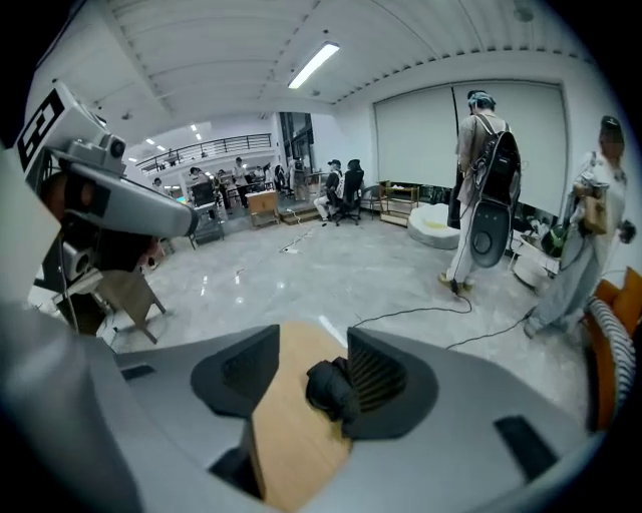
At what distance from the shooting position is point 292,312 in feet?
3.60

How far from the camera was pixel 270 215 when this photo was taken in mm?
3266

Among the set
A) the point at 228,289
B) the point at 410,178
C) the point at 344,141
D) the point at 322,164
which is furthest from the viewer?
the point at 322,164

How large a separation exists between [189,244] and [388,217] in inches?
167.03

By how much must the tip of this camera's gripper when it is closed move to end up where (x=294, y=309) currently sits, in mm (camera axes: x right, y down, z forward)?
(-144, 363, 1020)

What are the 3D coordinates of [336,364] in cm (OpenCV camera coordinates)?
(5.5, 26.6, 32.0)

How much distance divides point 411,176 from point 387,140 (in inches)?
37.30

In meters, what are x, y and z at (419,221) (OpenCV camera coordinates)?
(1.565, -0.496, 1.945)

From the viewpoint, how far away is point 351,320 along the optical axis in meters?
0.98

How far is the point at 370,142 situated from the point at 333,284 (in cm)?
317.7

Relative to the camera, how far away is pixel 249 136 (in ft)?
18.46

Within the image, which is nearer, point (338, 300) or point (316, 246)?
point (338, 300)

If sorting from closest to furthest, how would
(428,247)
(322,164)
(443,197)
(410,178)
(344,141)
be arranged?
(428,247), (443,197), (410,178), (344,141), (322,164)

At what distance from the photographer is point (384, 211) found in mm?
2854

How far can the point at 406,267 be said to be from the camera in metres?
1.42

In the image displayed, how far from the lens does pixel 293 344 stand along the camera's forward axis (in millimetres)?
431

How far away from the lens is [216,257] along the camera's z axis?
2104 millimetres

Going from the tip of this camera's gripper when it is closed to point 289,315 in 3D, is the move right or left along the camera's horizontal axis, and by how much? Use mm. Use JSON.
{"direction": "left", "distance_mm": 175}

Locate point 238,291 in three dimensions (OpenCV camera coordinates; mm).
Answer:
(-739, 350, 1372)

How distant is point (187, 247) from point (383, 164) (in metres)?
4.61

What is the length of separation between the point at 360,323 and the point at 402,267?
847 mm

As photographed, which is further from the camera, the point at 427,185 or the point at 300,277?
the point at 427,185

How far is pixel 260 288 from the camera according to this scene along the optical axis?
4.535 feet

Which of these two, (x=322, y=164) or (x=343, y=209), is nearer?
(x=343, y=209)

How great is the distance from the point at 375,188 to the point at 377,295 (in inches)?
107.62

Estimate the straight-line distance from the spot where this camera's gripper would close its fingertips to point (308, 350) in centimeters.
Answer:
37.7

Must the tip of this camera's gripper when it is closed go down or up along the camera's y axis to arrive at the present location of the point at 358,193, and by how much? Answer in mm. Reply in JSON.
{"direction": "up", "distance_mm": 1175}
